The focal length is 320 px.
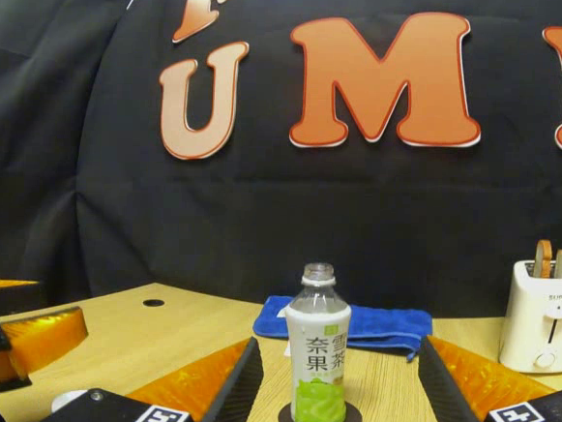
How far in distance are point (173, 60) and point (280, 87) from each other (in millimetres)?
403

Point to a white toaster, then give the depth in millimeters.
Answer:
(548,316), 239 millimeters

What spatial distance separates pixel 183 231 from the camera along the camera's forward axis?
0.73 m

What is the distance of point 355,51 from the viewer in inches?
20.87

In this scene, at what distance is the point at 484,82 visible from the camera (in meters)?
0.43

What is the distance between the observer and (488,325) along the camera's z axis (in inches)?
17.23

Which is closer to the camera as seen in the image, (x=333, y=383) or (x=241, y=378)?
(x=241, y=378)

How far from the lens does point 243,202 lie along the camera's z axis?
0.66 m

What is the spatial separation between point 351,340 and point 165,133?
672 mm

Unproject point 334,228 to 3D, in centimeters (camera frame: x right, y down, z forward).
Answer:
(9.9, 3.8, 57.6)

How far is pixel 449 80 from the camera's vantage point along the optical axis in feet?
1.48

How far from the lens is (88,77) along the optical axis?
81.9 cm

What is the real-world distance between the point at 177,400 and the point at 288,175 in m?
0.54

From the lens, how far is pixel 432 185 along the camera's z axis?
487 mm

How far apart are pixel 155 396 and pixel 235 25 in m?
0.86

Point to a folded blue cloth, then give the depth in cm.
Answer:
[382,325], 45.5 cm

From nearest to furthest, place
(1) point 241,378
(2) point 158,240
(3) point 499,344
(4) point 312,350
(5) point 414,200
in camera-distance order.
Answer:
(1) point 241,378 → (4) point 312,350 → (3) point 499,344 → (5) point 414,200 → (2) point 158,240

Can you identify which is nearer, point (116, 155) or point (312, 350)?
point (312, 350)

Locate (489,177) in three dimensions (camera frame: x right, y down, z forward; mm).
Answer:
(354, -66, 441)

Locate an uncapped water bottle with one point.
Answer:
[317,354]
